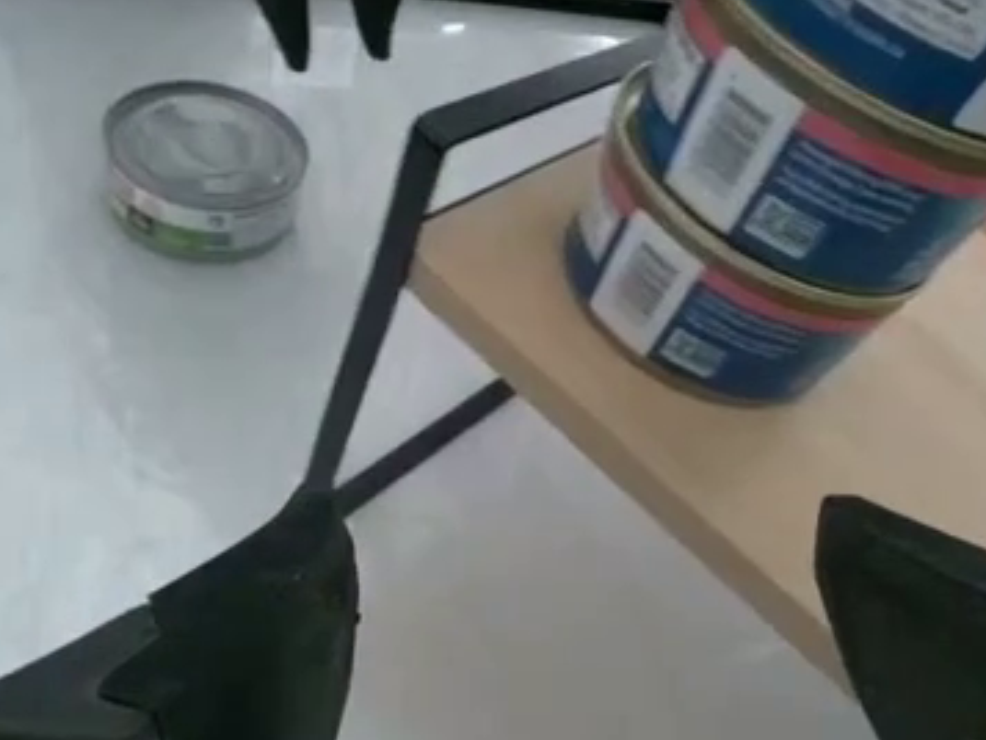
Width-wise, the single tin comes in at 3.4 in.
